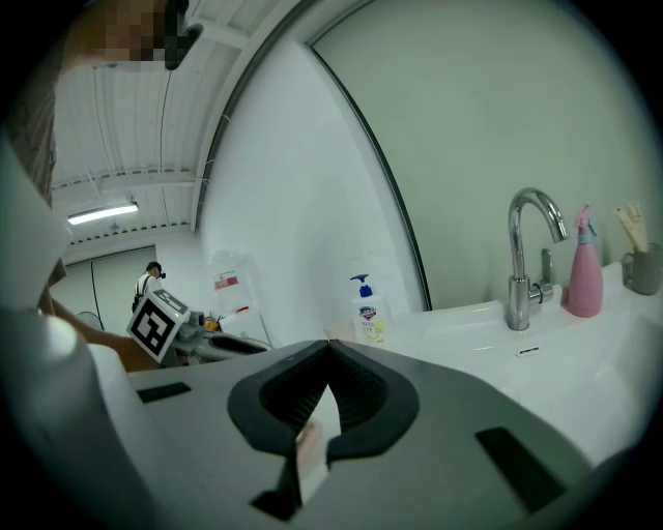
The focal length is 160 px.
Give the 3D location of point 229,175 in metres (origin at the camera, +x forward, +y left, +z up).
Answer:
(1.192, 0.951, 0.816)

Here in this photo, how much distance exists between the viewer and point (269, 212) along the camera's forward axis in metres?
0.785

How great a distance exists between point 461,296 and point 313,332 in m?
0.637

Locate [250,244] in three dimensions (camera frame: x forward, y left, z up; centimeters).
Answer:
(102.3, 57.3, 12.8)

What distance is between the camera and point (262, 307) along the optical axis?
1082 mm

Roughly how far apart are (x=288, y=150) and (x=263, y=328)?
1208mm

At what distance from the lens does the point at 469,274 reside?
1.324ft

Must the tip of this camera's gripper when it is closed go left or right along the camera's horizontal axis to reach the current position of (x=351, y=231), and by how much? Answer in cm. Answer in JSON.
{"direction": "right", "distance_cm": 7.0}

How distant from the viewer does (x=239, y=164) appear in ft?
3.290

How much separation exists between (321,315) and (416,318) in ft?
1.282

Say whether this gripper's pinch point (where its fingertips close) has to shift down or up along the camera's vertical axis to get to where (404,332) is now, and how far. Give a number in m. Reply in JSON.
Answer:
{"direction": "down", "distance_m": 0.138}

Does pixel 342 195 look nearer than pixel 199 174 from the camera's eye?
Yes

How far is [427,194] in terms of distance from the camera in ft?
1.470

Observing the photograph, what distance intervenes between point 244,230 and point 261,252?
30.3 centimetres

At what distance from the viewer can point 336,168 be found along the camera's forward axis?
1.555 feet

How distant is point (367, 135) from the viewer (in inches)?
20.21

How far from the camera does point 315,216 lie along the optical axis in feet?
1.886

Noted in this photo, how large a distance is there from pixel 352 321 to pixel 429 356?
0.204 m

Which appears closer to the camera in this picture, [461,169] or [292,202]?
[461,169]

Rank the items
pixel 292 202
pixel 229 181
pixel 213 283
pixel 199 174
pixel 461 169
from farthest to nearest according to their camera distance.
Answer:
1. pixel 199 174
2. pixel 229 181
3. pixel 213 283
4. pixel 292 202
5. pixel 461 169

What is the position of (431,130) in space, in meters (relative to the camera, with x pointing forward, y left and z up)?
(0.383, -0.339, 0.450)

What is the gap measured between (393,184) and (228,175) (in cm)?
149.0

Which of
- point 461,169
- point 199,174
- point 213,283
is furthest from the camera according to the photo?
point 199,174

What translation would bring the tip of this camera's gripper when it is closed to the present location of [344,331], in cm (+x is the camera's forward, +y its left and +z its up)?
(26.5, -3.9, -11.9)

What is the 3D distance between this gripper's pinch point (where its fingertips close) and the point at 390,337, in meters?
0.337

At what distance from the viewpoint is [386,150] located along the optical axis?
49.7 centimetres

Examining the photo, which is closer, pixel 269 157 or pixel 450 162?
pixel 450 162
